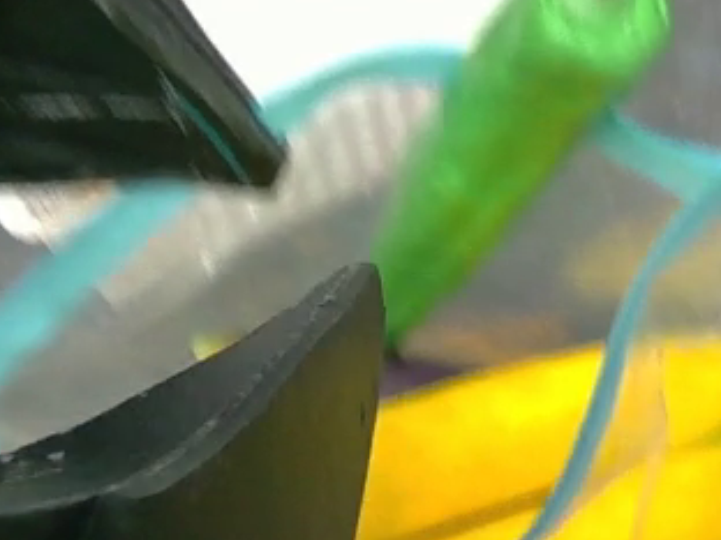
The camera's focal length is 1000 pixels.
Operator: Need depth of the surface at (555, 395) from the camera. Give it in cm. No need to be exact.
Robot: About 26cm.
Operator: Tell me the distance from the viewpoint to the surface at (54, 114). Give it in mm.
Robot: Roughly 243mm.
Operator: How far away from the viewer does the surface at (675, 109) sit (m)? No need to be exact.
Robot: The depth is 0.50m.
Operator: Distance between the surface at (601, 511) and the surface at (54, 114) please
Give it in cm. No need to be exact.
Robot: I get 16cm.
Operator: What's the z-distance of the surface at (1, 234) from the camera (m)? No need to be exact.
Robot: Close to 0.53m.
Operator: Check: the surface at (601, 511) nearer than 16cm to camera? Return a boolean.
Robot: false
